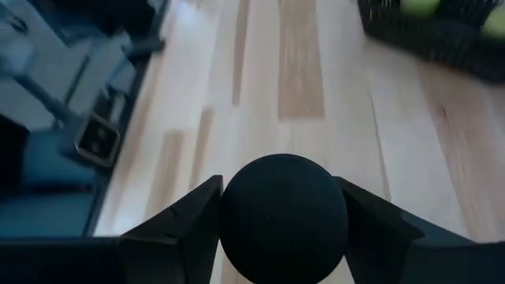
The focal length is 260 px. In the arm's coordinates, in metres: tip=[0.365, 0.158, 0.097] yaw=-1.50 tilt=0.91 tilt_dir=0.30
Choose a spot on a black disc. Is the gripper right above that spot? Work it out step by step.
Black disc: pixel (282, 210)
Where the gripper would land: (278, 187)
Gap right in the picture ≈ 0.004 m
Gap up in the picture ≈ -0.014 m
Picture right, in the arm's axes = (cos(yaw), sin(yaw)) = (cos(-1.50), sin(-1.50)) = (0.071, -0.997)
Picture up, in the arm's axes = (-sin(yaw), cos(yaw)) = (0.997, 0.071)
Move = gap right × picture right + gap up × picture up = 0.004 × (0.071, -0.997) + (-0.014) × (0.997, 0.071) = (-0.014, -0.005) m
New position = tip + move = (0.365, 0.158) + (-0.014, -0.005) = (0.351, 0.153) m
Distance to move = √((-0.014)² + (-0.005)²) = 0.015 m
Lined up (within 0.02 m)? 0.015 < 0.02, so yes
